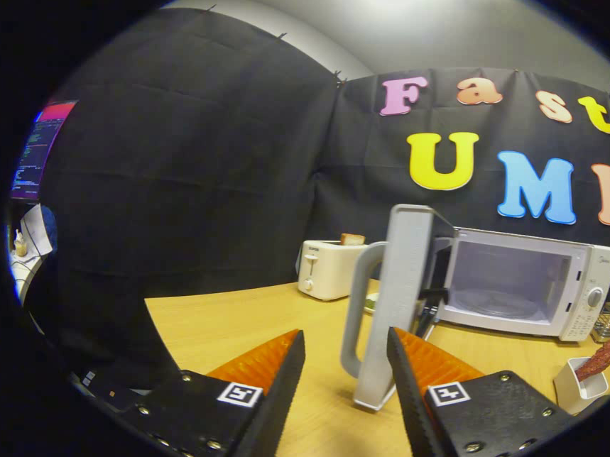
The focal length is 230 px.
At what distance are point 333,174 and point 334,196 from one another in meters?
0.131

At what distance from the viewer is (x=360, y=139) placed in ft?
3.482

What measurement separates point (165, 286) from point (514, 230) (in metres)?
1.263

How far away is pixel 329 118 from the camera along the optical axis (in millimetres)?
1177

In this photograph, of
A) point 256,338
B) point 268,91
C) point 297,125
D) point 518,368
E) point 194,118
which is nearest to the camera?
point 518,368

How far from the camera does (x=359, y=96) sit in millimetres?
1122

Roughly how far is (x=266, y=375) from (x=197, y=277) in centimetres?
83.2

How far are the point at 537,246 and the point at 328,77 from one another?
1.496 meters

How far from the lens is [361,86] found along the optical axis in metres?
1.132

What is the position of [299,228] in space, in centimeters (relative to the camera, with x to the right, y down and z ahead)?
(-2.8, -0.2, 110.0)

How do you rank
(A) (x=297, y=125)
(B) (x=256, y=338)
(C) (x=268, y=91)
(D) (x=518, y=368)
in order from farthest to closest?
(A) (x=297, y=125) → (C) (x=268, y=91) → (B) (x=256, y=338) → (D) (x=518, y=368)

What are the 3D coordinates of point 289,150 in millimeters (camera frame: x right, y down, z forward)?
(-85, -419, 1036)

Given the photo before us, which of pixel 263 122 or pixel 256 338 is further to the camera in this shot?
pixel 263 122

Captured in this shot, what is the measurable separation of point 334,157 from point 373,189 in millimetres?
302

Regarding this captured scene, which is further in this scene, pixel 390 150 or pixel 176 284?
pixel 390 150

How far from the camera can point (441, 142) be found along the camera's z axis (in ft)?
2.627

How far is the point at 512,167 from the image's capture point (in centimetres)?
57.9

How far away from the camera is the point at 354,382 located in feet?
0.778

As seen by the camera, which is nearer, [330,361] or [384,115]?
[330,361]

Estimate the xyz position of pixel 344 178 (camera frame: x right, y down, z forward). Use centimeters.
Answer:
(18.2, -27.6, 107.5)

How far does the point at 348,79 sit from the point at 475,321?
1.678 m

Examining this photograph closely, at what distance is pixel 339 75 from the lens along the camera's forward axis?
126.4 centimetres

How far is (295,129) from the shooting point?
1048 mm
